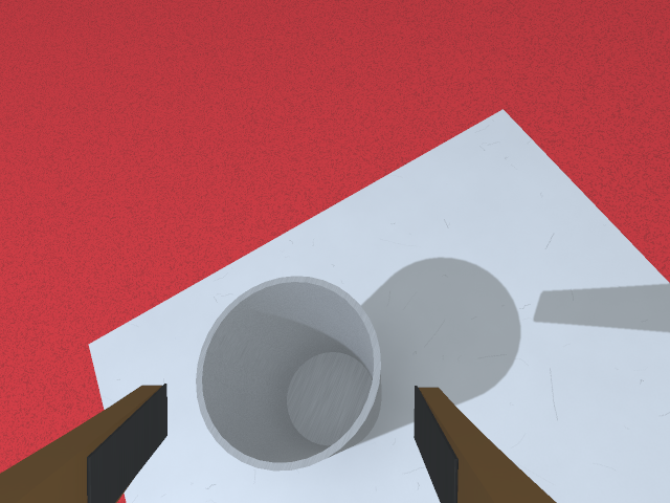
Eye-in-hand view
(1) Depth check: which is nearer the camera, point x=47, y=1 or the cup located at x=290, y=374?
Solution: the cup located at x=290, y=374
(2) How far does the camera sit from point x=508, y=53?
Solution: around 37.3 cm
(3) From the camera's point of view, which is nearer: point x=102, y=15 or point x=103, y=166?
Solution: point x=103, y=166
